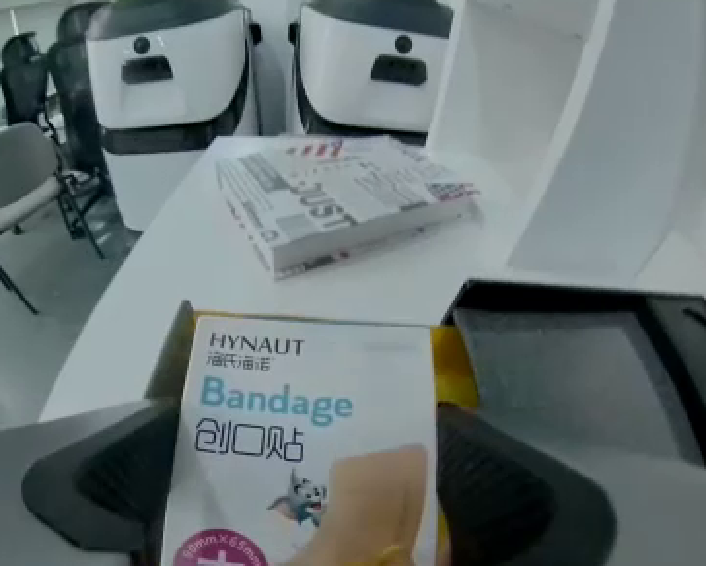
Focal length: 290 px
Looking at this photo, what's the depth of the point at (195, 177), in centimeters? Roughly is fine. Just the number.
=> 32
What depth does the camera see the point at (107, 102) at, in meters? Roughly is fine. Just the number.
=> 0.62
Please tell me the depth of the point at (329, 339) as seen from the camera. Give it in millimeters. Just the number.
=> 91
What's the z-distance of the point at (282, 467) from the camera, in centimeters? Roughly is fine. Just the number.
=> 8
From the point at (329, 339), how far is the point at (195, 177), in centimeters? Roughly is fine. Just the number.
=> 33
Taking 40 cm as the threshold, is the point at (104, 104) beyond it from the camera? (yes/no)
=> Yes
